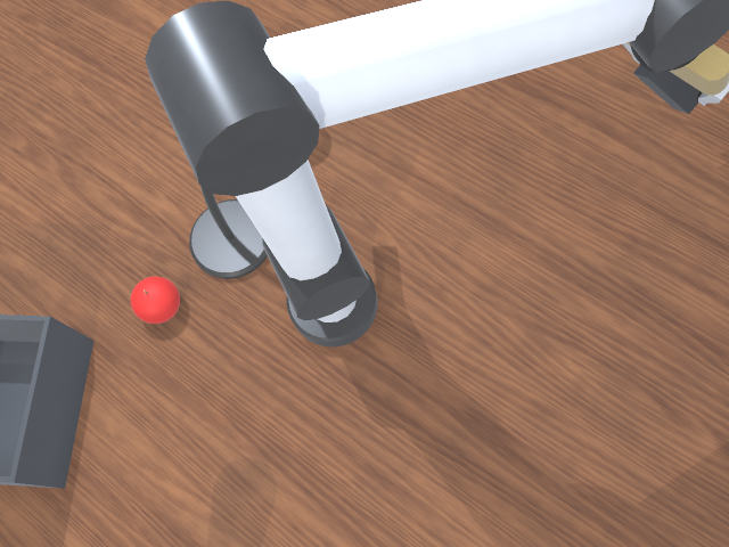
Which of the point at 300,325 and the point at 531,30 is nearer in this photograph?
the point at 531,30

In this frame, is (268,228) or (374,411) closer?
(268,228)

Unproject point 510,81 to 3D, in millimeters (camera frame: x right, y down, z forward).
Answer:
(223, -292, 1072)

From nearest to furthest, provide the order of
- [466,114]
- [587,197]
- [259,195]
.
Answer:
[259,195] < [587,197] < [466,114]

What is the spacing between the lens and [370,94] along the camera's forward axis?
1.654 ft

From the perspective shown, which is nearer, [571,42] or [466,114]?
[571,42]

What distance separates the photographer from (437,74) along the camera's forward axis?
1.689 ft

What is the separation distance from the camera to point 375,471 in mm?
895

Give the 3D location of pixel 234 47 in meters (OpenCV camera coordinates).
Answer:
(-0.087, -0.151, 0.470)

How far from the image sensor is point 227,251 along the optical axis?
3.278 ft

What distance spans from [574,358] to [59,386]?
668 mm

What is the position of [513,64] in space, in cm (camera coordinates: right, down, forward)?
(11.3, -15.9, 53.6)

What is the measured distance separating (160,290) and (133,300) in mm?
38

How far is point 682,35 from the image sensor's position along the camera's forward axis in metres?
0.562

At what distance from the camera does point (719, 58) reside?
680 millimetres

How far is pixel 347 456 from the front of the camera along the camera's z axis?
0.904 meters

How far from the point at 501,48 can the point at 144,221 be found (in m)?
0.686

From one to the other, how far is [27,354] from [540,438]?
0.709 meters

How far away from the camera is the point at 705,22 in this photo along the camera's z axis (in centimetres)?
56.0

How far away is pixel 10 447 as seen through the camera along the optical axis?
0.947m

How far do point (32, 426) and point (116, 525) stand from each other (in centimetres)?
17.1

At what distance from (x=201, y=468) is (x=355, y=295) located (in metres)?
0.317

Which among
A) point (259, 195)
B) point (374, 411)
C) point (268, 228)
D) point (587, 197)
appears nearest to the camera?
point (259, 195)
